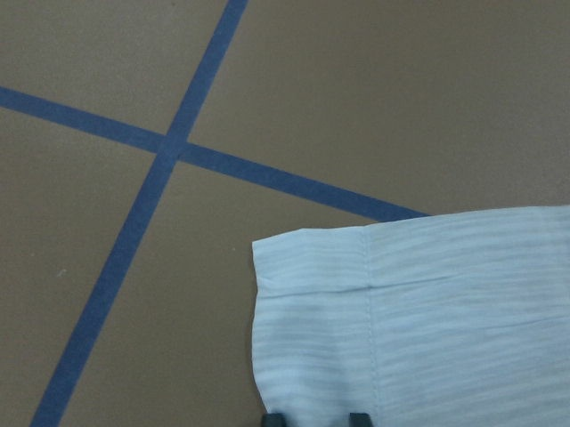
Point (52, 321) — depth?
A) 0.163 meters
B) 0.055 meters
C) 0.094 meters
A) 0.163 meters
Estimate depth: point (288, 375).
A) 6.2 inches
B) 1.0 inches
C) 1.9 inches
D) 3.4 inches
A) 6.2 inches
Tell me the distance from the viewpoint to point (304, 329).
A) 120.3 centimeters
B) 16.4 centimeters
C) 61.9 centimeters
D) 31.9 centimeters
B) 16.4 centimeters
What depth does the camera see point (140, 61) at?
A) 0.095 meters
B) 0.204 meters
B) 0.204 meters
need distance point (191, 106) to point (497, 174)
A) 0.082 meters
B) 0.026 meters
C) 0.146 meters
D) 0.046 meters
C) 0.146 meters
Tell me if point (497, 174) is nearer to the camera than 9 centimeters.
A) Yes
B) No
B) No
